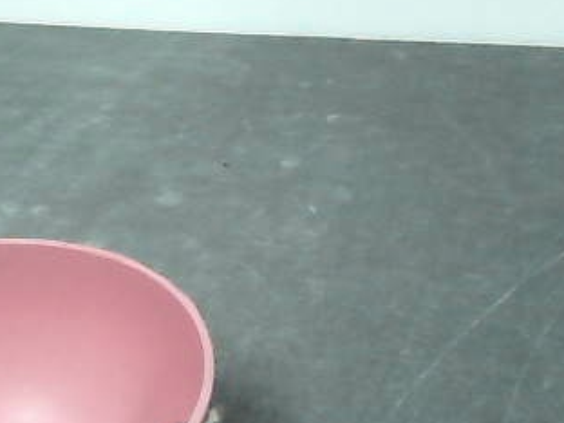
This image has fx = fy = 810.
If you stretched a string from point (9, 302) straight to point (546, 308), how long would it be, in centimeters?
Looks like 23.8 cm.
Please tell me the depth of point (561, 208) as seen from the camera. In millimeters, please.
Maybe 466 mm.
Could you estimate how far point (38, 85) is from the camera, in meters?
0.635 m.
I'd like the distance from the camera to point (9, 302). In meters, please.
Its depth is about 0.270 m.
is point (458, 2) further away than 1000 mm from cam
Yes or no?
no
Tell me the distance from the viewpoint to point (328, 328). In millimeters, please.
Looks like 362 mm.
